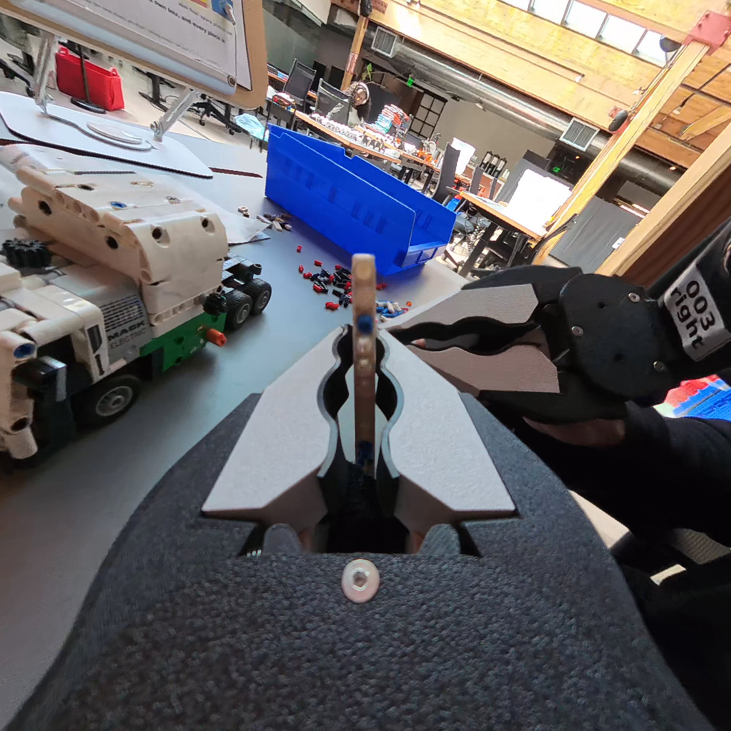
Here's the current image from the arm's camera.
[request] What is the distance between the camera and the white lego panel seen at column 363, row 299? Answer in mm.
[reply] 111
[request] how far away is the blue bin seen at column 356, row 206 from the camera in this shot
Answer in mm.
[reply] 454
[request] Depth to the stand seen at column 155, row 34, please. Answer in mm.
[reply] 355
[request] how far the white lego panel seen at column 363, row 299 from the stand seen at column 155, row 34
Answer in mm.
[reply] 494
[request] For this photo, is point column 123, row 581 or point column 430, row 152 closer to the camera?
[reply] point column 123, row 581
